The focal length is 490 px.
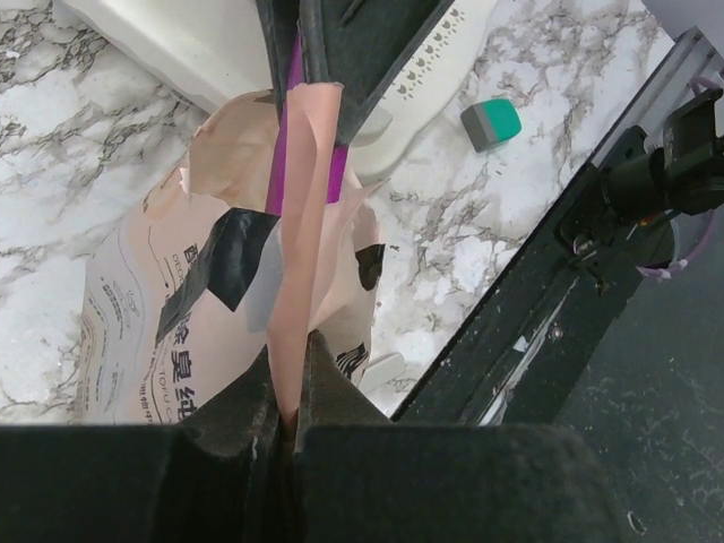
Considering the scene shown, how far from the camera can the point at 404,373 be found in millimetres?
418

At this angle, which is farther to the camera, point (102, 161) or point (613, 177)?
point (613, 177)

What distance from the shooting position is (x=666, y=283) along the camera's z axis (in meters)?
0.57

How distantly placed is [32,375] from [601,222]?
0.54m

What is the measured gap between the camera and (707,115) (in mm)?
436

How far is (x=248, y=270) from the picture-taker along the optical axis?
0.490 ft

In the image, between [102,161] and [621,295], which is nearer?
[102,161]

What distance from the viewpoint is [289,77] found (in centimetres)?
16.8

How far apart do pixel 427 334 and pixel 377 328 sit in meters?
0.05

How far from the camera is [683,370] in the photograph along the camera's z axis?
55.6 cm

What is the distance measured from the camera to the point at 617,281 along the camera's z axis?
539 mm

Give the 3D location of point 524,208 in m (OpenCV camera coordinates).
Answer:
(0.163, -0.063, 0.509)

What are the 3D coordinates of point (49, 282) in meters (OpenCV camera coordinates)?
(-0.215, 0.007, 0.318)

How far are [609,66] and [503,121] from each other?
221mm

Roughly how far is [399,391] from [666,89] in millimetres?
536

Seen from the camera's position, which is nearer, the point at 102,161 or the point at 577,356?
the point at 102,161

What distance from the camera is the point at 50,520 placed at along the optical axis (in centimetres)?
2.9

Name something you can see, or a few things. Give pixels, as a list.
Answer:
- scoop (283, 158)
- tan strip (303, 260)
